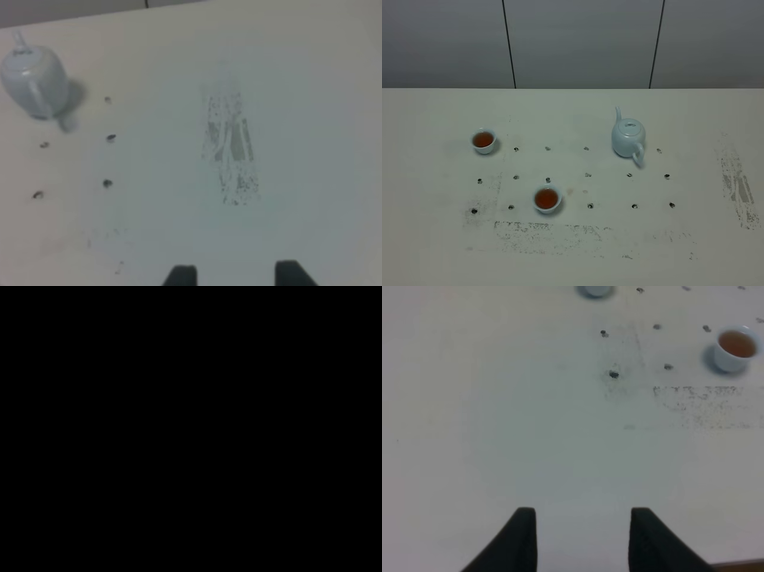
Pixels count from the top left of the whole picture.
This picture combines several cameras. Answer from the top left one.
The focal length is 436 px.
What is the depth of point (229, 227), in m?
0.43
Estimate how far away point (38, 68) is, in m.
0.49
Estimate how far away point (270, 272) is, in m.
0.40
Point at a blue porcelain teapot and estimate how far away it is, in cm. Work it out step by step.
Pixel: (35, 82)
Edge pixels: (20, 106), (51, 50)
Span in pixels = sqrt((51 - 20)^2 + (106 - 50)^2) = 64 px
Real span: about 7.8 cm
Distance from the camera = focal length * real span / span in pixels = 436 * 7.8 / 64 = 53.1 cm
